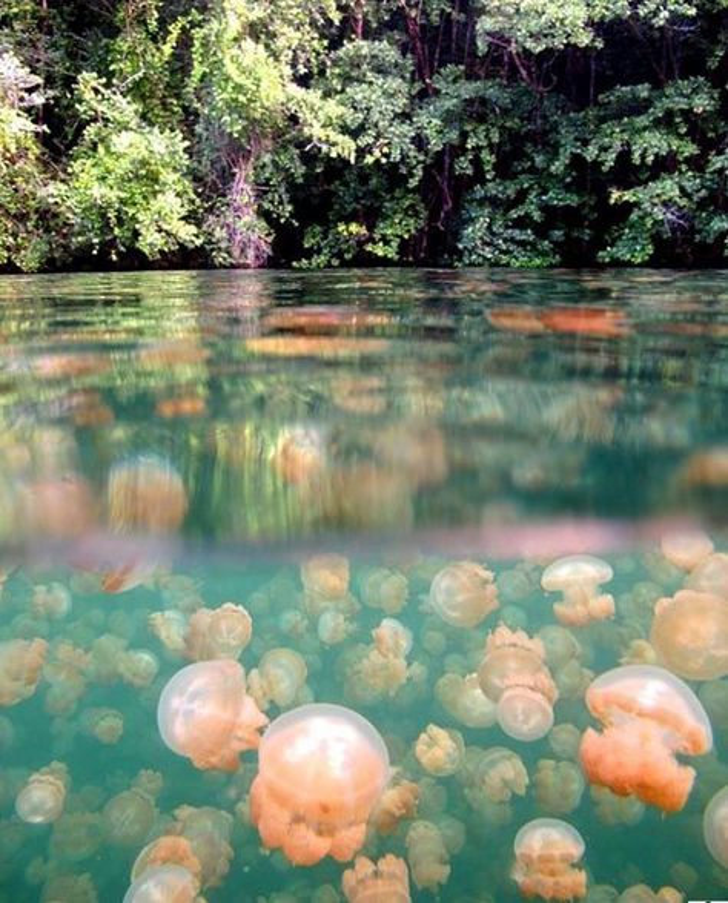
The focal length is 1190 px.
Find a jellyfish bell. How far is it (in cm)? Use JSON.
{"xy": [318, 782], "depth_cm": 104.7}
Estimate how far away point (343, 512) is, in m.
1.27
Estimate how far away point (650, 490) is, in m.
1.28
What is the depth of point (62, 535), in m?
1.24
